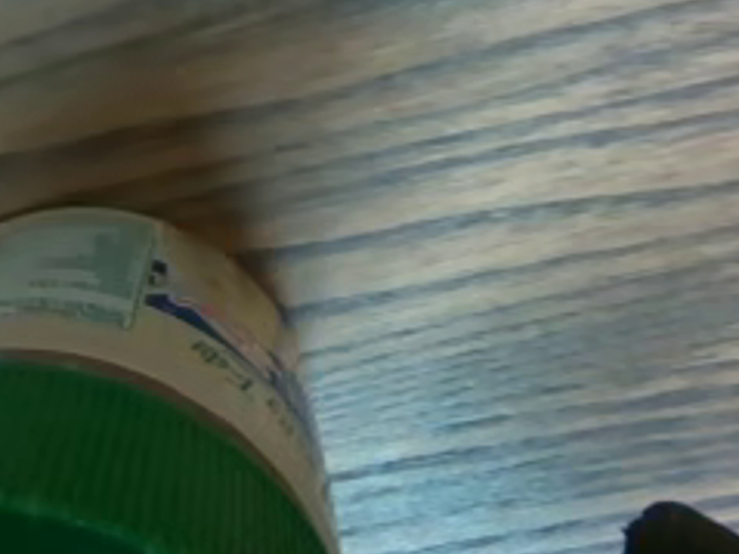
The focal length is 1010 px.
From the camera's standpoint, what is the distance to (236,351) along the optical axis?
0.393 ft

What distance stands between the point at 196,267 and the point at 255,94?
0.094 ft

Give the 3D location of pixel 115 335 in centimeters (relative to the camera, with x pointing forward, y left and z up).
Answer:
(10.2, 2.6, -0.6)

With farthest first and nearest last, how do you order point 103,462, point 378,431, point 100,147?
point 378,431 > point 100,147 > point 103,462

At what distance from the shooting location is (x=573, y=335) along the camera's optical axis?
16.5cm

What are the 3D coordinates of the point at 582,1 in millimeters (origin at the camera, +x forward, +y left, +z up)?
(149, -30, 40)

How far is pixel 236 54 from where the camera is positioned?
0.144 metres

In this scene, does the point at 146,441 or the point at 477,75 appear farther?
the point at 477,75

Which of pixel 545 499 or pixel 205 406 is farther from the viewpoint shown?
pixel 545 499

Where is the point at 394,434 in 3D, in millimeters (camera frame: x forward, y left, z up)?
(167, -3, -25)

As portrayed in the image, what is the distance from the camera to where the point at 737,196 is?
0.531ft

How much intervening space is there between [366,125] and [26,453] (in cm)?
8.7

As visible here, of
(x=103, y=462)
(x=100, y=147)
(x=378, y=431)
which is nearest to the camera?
(x=103, y=462)

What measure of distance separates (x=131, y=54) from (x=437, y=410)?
74mm

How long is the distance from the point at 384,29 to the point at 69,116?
0.158 feet

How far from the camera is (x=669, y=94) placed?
0.156m

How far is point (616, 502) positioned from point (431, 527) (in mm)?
30

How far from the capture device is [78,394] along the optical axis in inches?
3.43

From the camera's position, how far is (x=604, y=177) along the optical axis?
0.519ft

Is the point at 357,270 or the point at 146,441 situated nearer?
the point at 146,441

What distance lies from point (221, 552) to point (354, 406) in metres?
0.087

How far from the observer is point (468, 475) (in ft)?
0.560

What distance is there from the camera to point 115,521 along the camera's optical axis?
73mm
